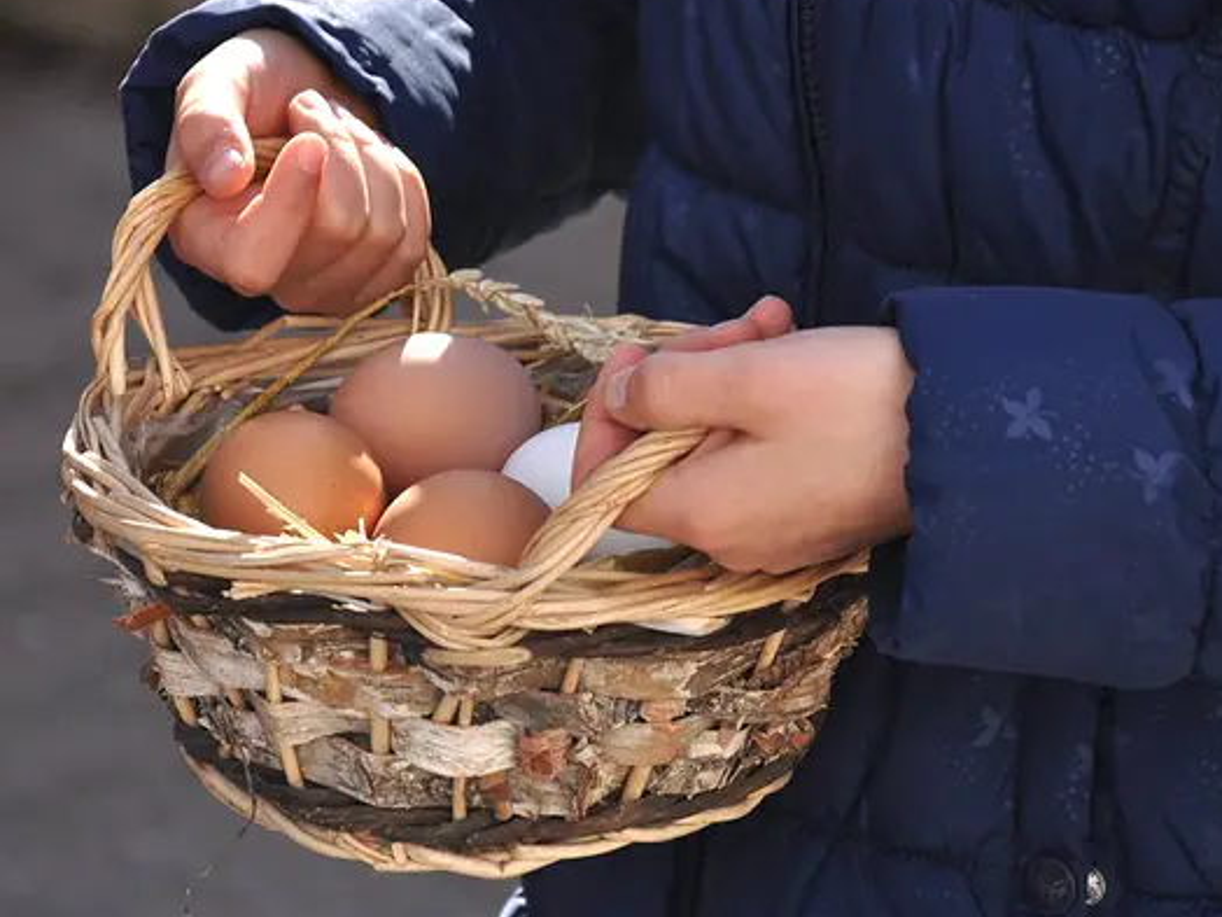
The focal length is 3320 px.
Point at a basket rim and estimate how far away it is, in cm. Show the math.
Position in the image: (376, 561)
Endpoints: (96, 372), (866, 568)
Apparent size = √((866 − 96)² + (568 − 372)²) = 795 px
Real size ≈ 18.0 cm
Distance from the camera = focal length × real size ÷ apparent size = 3320 × 18.0 ÷ 795 = 75.2 cm
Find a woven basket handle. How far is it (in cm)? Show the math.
Position in the image: (145, 299)
Endpoints: (103, 290), (439, 257)
Apparent size = √((439 − 103)² + (290 − 257)²) = 338 px
Real size ≈ 8.5 cm
Distance from the camera = focal length × real size ÷ apparent size = 3320 × 8.5 ÷ 338 = 83.5 cm
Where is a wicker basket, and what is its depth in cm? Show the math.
Position in the image: (427, 633)
Endpoints: (71, 430), (784, 780)
Apparent size = √((784 − 71)² + (780 − 430)²) = 794 px
Real size ≈ 18.3 cm
Distance from the camera = focal length × real size ÷ apparent size = 3320 × 18.3 ÷ 794 = 76.5 cm
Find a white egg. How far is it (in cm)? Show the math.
Position in the image: (553, 484)
Endpoints: (525, 442), (633, 551)
Apparent size = √((633 − 525)² + (551 − 442)²) = 153 px
Real size ≈ 4.0 cm
Distance from the camera = focal length × real size ÷ apparent size = 3320 × 4.0 ÷ 153 = 86.8 cm
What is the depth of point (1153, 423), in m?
0.71
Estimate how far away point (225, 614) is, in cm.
75.6
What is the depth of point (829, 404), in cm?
72.2
